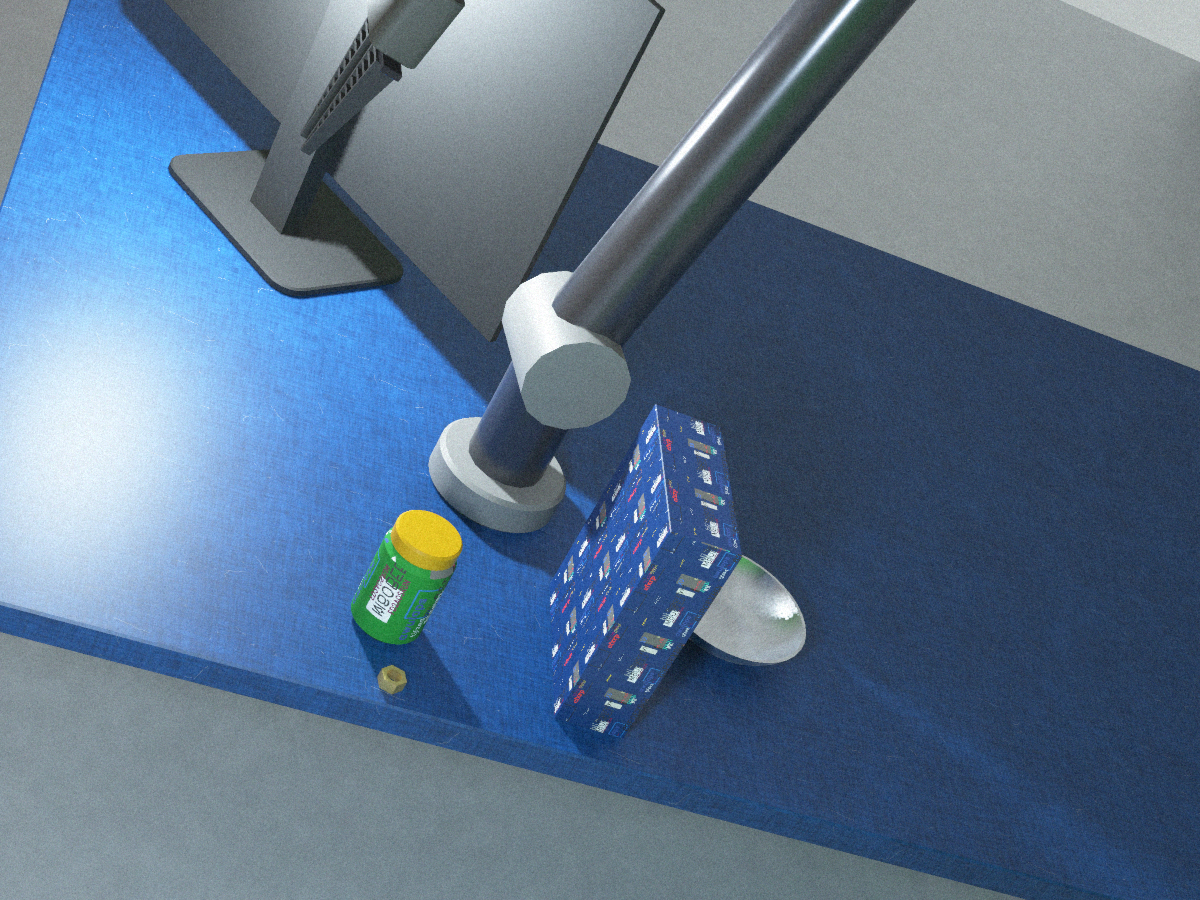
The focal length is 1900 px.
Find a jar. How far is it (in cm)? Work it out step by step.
Location: (407, 577)
Endpoints: (376, 638), (438, 516)
Apparent span = sqrt((438 - 376)**2 + (638 - 516)**2) = 137 px
Actual span ~ 10.9 cm
Depth = focal length * actual span / apparent span = 1900 * 10.9 / 137 = 151.2 cm
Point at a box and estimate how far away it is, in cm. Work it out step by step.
Location: (642, 572)
Endpoints: (559, 718), (722, 439)
Apparent span = sqrt((722 - 559)**2 + (718 - 439)**2) = 323 px
Actual span ~ 26.1 cm
Depth = focal length * actual span / apparent span = 1900 * 26.1 / 323 = 153.5 cm
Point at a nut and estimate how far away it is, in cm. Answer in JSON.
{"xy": [393, 675], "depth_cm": 148.5}
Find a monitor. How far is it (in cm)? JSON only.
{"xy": [419, 146], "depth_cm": 177.7}
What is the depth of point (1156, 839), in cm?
177.4
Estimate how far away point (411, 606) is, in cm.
148.6
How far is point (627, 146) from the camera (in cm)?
392.5
